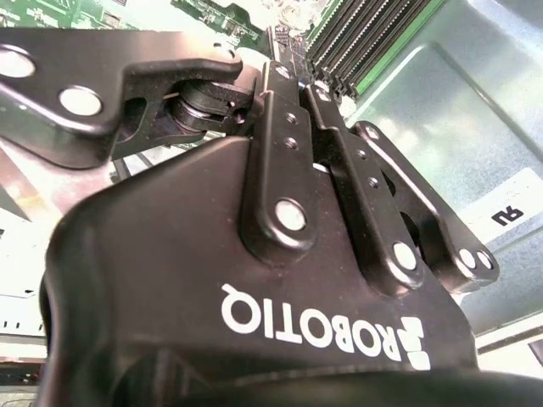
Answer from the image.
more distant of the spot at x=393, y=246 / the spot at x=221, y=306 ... spot at x=393, y=246
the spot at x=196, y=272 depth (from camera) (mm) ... 63
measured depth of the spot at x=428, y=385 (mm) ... 56
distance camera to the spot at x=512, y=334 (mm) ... 103
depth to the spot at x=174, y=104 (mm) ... 121
